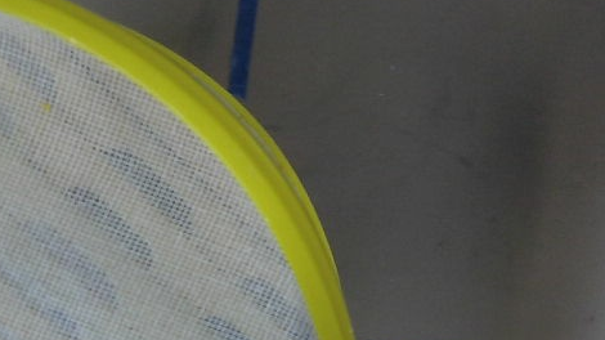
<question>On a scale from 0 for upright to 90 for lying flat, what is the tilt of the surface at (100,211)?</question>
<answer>81 degrees</answer>
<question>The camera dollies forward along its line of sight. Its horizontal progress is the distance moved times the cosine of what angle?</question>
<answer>83 degrees</answer>
